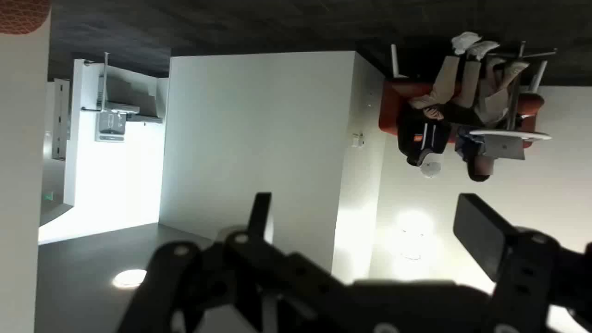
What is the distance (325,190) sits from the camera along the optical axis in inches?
77.74

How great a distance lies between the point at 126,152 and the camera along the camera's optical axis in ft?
12.89

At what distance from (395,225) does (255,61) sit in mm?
1562

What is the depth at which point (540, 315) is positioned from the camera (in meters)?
0.07

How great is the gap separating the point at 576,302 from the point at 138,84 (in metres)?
4.42

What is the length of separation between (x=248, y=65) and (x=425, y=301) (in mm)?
2248

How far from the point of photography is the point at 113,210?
3.89 meters

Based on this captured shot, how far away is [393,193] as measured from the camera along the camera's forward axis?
8.457ft

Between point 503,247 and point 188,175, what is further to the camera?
point 188,175

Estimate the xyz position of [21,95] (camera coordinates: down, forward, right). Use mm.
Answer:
(-165, 772, -629)

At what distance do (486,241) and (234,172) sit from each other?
2.18 meters

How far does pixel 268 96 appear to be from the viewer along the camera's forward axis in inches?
83.92

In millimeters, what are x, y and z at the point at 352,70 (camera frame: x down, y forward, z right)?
(-544, 1897, 300)

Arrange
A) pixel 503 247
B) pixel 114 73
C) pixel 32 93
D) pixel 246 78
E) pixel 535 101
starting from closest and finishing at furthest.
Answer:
1. pixel 503 247
2. pixel 32 93
3. pixel 535 101
4. pixel 246 78
5. pixel 114 73

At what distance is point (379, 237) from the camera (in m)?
2.64

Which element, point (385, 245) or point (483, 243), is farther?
point (385, 245)

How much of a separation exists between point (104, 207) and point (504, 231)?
14.277ft

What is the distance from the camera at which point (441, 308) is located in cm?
8.6

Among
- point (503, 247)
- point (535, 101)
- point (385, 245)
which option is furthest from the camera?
point (385, 245)

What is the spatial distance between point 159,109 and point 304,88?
275.6 cm

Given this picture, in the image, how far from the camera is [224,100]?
2.29 metres

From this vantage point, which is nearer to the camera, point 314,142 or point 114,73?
point 314,142

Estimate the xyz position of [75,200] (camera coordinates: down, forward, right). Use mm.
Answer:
(349, 3619, -2375)
